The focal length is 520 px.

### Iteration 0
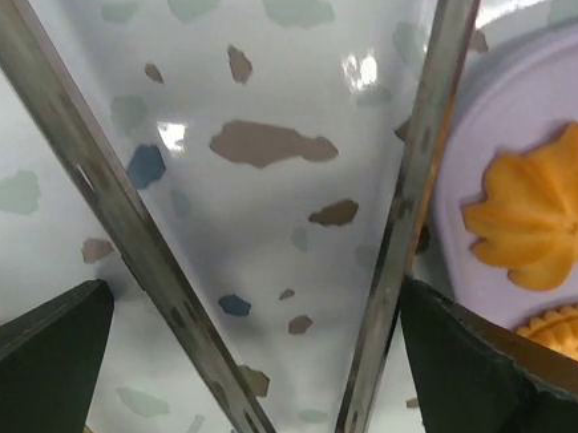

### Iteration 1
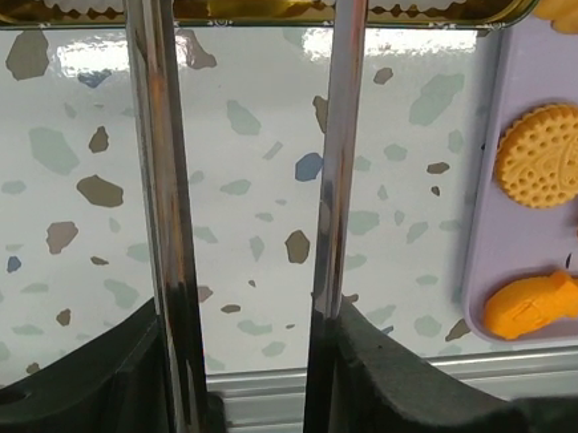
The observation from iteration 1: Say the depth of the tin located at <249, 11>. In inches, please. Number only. 6.3
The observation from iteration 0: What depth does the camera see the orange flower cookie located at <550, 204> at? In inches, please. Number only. 4.8

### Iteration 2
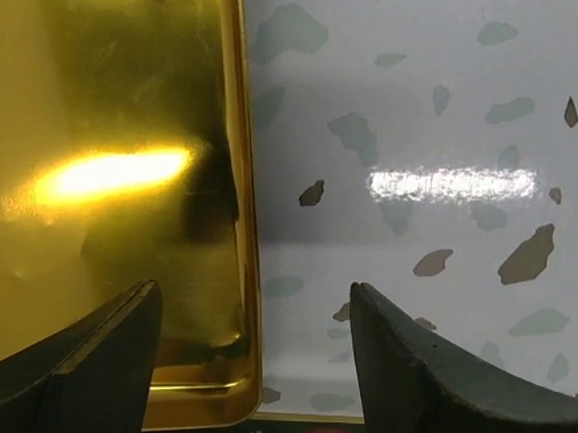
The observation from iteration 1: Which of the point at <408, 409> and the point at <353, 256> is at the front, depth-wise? point at <408, 409>
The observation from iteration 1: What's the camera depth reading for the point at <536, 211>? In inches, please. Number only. 10.0

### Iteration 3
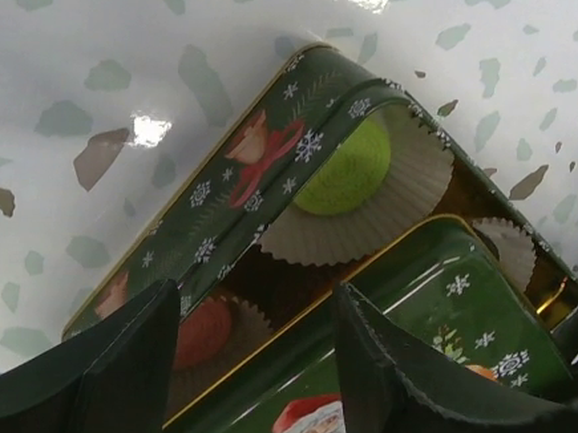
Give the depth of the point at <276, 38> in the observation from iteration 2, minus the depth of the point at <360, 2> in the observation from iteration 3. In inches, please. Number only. -1.6
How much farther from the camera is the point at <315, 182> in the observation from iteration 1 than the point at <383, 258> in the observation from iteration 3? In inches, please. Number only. 2.7
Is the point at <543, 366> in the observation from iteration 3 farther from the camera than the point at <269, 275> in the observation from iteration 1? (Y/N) N.
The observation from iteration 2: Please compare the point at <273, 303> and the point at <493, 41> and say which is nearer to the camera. point at <493, 41>
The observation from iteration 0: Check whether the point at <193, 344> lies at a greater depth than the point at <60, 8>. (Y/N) Y.
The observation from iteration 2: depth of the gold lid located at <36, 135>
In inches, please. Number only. 6.0
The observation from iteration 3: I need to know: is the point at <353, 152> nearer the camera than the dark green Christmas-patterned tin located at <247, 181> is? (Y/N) N.
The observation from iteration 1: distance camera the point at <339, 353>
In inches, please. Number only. 3.7
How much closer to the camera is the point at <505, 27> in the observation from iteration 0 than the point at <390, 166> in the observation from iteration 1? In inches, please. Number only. 4.9
